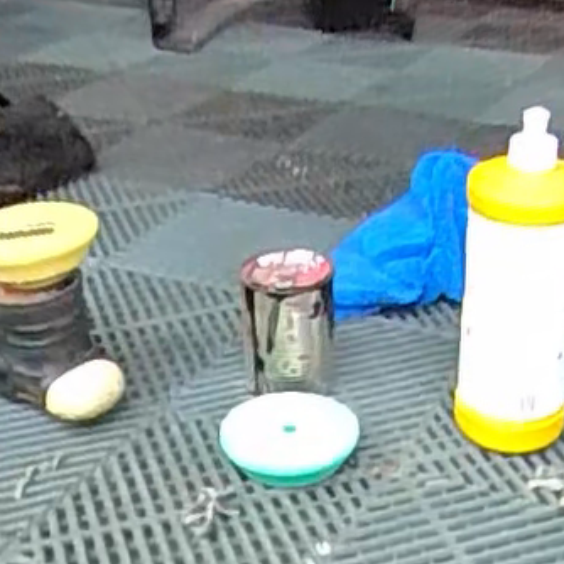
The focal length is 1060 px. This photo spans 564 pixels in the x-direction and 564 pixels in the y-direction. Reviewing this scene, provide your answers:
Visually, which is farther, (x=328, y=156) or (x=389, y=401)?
(x=328, y=156)

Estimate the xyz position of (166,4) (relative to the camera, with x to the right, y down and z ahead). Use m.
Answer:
(-0.197, -0.475, 1.892)

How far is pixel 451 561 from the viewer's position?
0.667 meters

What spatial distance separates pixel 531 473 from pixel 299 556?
0.617 ft

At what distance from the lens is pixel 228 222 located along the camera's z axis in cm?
120.7

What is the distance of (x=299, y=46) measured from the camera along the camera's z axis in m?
1.921

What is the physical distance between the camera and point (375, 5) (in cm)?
286.2

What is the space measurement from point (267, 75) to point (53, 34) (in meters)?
0.431

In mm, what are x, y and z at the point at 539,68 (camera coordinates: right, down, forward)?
(416, -343, 1730)

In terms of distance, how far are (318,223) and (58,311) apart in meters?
0.447

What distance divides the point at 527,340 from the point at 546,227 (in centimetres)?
8.8

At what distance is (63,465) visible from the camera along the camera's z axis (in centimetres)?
77.6

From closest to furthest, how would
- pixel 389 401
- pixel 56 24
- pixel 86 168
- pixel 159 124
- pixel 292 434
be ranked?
pixel 292 434 < pixel 389 401 < pixel 86 168 < pixel 159 124 < pixel 56 24

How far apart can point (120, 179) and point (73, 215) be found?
45.1 cm

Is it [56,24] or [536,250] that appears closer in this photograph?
[536,250]

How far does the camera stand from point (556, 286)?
699 millimetres

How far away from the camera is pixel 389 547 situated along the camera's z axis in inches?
26.88

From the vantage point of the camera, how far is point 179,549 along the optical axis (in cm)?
69.7

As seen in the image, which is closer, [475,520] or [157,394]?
[475,520]

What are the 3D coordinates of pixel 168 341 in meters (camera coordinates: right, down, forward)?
(-0.101, 0.054, 0.951)

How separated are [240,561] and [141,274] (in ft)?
1.413

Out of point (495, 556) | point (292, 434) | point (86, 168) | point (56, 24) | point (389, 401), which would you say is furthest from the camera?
point (56, 24)

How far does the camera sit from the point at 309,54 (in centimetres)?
191.0
